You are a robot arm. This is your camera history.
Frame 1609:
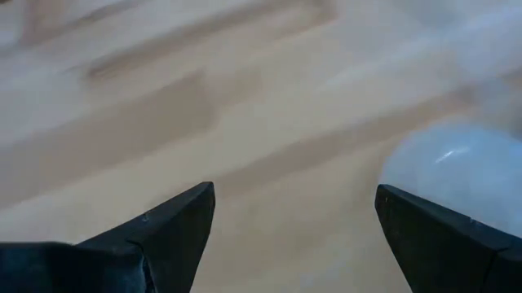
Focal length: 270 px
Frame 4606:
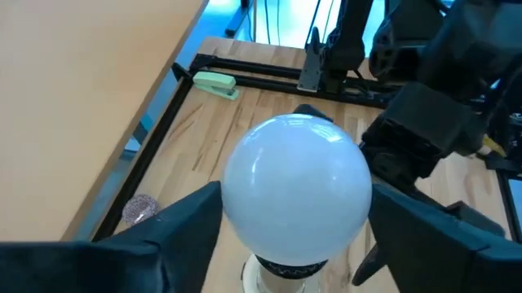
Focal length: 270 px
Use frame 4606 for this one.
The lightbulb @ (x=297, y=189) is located 2.2 centimetres from the end effector's fingertips.
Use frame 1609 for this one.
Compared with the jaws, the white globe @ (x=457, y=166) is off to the right.
